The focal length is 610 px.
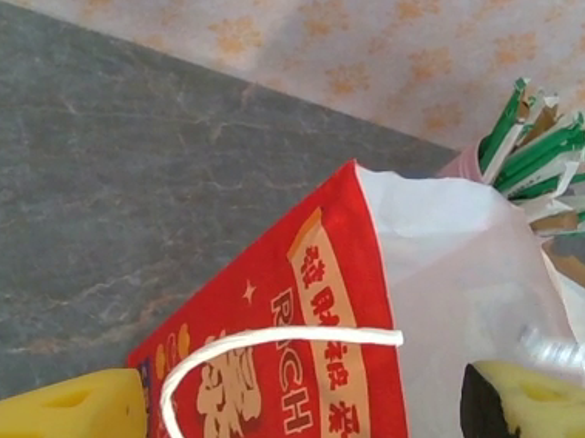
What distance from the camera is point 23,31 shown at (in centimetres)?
52.7

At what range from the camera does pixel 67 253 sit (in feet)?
1.49

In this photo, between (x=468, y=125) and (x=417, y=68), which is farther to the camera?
(x=468, y=125)

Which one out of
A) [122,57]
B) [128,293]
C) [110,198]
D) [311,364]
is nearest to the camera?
[311,364]

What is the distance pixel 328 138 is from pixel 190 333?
1.220 ft

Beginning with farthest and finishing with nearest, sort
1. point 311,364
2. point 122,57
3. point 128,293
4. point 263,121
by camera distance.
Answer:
point 263,121, point 122,57, point 128,293, point 311,364

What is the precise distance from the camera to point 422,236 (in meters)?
0.31

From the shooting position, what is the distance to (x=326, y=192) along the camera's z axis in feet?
0.85

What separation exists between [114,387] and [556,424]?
0.06 metres

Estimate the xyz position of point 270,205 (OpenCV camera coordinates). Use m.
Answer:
(-0.020, -0.013, 0.582)

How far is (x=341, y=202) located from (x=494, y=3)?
458mm

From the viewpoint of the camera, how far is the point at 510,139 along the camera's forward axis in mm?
475

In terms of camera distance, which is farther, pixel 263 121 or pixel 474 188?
pixel 263 121

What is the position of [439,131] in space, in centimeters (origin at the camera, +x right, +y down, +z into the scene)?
(19.0, -11.3, 77.9)

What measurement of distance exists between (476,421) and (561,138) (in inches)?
17.85

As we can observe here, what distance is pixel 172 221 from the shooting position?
51.6 centimetres

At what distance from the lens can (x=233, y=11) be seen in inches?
23.30

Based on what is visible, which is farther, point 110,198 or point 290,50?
point 290,50

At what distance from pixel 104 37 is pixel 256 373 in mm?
416

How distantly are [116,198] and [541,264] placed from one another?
13.29 inches

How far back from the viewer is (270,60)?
0.65m

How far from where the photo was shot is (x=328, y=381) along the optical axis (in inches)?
9.42

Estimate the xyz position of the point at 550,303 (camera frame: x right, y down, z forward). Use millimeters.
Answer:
(121, 39, 286)
